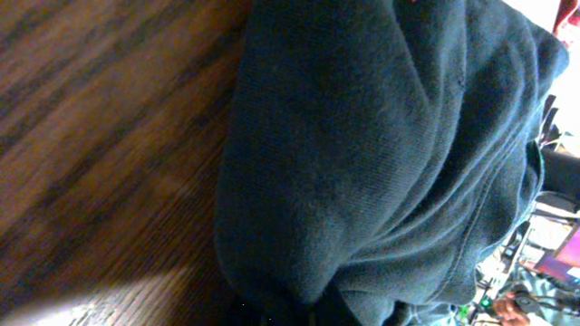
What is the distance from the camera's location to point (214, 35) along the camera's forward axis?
0.210ft

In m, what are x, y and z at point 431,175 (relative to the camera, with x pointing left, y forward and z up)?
(-0.044, 0.092, -0.004)

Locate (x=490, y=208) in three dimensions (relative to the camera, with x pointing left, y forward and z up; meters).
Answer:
(-0.094, 0.138, -0.021)

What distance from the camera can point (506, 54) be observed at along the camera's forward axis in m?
0.115

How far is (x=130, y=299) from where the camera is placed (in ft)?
0.234

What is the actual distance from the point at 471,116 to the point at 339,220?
0.071 metres

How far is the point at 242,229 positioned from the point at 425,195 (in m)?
0.066

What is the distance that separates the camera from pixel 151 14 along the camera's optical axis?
2.13 inches

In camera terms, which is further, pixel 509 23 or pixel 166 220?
pixel 509 23

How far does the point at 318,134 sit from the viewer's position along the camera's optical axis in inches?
3.00

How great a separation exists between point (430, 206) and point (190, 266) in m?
0.081

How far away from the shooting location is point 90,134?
5.4 cm

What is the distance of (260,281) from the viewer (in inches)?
2.82

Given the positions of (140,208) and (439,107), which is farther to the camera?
(439,107)

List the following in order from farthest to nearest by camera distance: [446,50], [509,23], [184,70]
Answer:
[509,23] > [446,50] > [184,70]

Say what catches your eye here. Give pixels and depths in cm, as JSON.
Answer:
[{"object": "dark fabric", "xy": [363, 155], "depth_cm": 7.7}]

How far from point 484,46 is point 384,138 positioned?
0.227ft

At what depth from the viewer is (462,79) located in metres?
0.097
